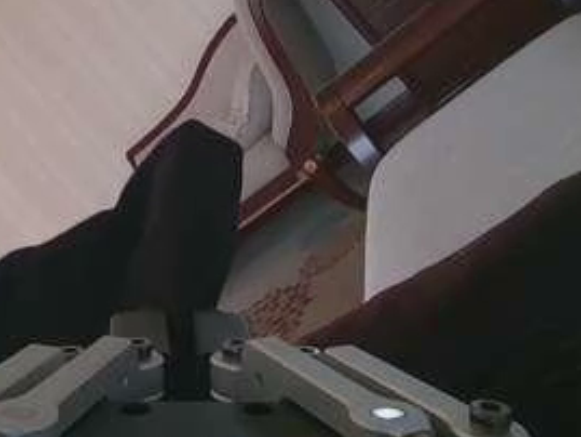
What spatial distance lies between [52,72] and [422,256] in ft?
9.550

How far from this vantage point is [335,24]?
3356 mm

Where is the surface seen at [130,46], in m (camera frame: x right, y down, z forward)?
(-0.680, -0.734, 3.541)

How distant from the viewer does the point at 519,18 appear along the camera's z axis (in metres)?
2.653

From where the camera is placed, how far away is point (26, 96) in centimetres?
366.4

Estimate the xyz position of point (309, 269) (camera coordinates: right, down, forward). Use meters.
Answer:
(0.053, 0.160, 2.801)

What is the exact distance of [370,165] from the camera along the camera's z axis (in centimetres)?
157.2

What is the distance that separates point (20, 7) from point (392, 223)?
2.799 meters

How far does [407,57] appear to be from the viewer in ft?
5.066

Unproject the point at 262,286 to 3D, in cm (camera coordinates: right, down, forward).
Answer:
(-10.5, 23.3, 300.0)

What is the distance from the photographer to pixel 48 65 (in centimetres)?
360.3

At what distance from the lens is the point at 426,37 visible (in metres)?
1.532

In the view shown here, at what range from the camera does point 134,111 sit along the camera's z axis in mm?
3645

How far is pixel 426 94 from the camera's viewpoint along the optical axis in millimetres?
2996
